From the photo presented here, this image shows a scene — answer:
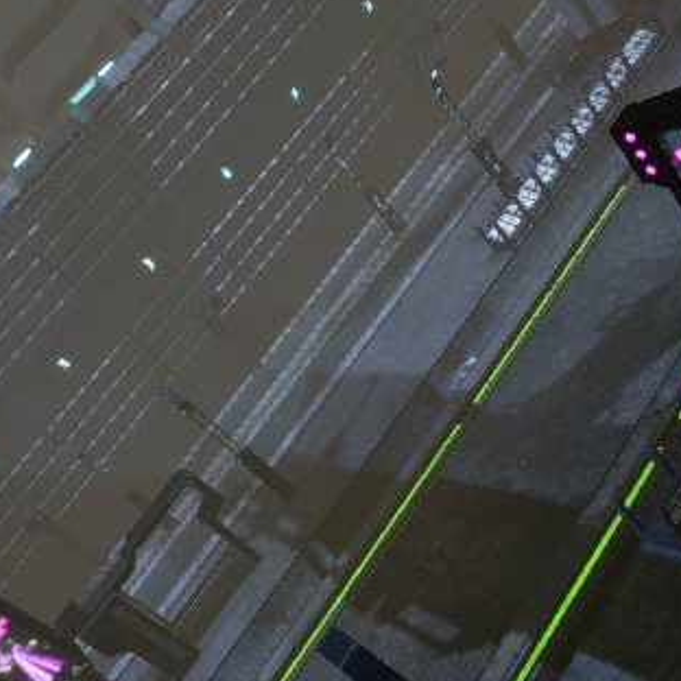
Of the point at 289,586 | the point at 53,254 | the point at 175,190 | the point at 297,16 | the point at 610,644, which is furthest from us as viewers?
the point at 297,16

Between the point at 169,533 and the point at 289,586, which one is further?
the point at 169,533

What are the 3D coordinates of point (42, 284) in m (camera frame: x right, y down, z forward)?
(-13.36, -2.36, 30.84)

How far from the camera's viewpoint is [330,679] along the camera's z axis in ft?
56.0

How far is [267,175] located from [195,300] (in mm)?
8269

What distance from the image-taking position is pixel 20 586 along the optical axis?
29.5m

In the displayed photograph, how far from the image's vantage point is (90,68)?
44793 mm

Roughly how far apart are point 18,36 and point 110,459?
85.4 feet

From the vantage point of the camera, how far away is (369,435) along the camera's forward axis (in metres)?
22.5

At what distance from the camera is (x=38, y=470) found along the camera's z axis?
30138 mm

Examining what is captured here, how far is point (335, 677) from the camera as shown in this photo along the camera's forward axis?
17.0 m

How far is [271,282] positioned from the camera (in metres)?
36.4

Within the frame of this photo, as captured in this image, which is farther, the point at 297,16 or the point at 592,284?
the point at 297,16

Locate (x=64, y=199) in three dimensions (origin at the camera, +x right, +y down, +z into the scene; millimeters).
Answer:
(-12351, -6078, 31308)

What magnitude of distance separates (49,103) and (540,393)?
1441 inches

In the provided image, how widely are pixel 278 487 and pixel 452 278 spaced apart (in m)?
10.2

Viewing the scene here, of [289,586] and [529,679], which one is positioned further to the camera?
[289,586]

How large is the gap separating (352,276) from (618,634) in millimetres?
24840

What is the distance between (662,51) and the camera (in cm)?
2831

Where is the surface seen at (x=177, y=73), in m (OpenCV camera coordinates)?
(-7.75, -12.22, 34.18)

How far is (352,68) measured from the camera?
3889cm

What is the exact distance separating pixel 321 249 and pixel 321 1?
40.6ft

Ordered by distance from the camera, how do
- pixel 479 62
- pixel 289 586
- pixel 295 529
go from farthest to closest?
pixel 479 62 > pixel 295 529 > pixel 289 586
